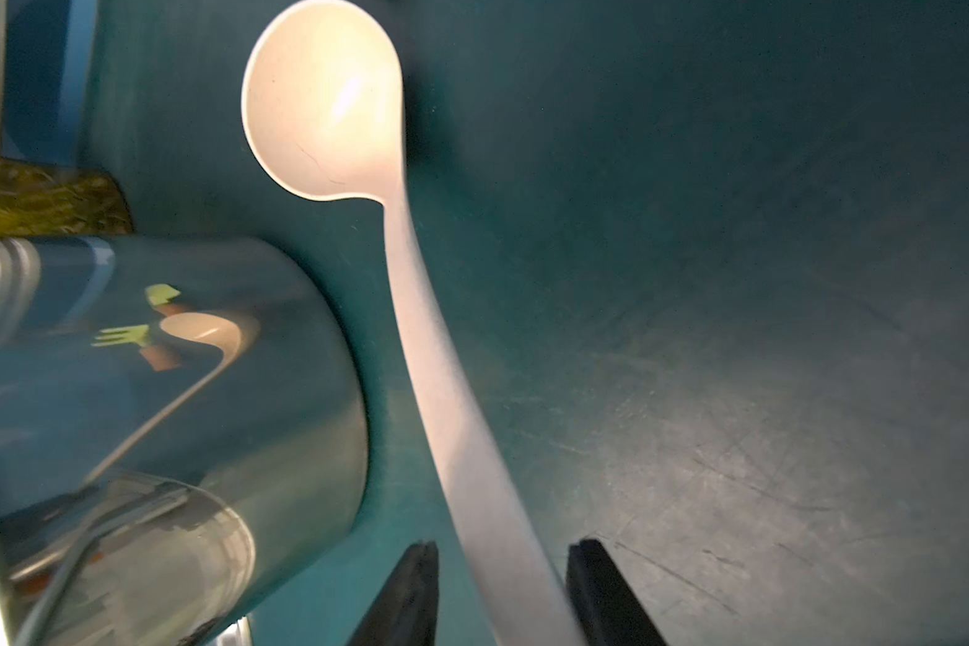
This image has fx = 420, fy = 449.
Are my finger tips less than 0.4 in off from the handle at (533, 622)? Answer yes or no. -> No
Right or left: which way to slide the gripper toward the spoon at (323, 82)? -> Left
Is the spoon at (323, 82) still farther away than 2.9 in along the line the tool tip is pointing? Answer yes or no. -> Yes
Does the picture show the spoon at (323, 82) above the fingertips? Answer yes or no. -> Yes
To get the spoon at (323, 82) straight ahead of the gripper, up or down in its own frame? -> Up
